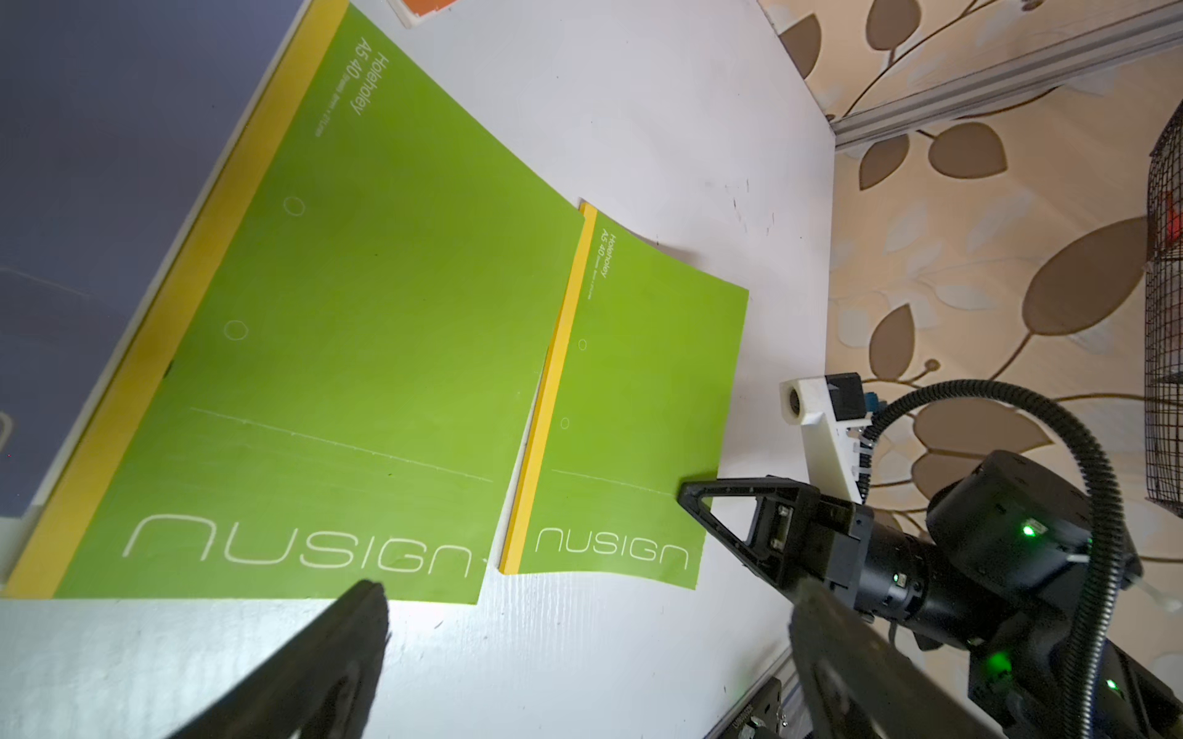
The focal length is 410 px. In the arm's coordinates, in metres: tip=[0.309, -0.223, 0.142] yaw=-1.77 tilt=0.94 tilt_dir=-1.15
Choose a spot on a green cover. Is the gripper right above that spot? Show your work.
Green cover: at (334, 422)
Going straight down, the gripper lands at: (378, 497)
Error right in the picture ≈ -0.017 m
Error up in the picture ≈ 0.031 m
Picture right, in the arm's axes = (cos(yaw), sin(yaw)) = (cos(-1.77), sin(-1.77)) = (-0.198, -0.980)
Picture up, in the arm's axes = (-sin(yaw), cos(yaw)) = (0.980, -0.198)
Move = error right * picture right + error up * picture up = -0.017 * (-0.198, -0.980) + 0.031 * (0.980, -0.198) = (0.034, 0.011) m
Target = tip + move = (0.309, -0.223) + (0.034, 0.011) = (0.343, -0.212) m
Distance to move = sqrt(0.034^2 + 0.011^2) = 0.036 m
Lined up (within 0.02 m)? 0.036 >= 0.02, so no
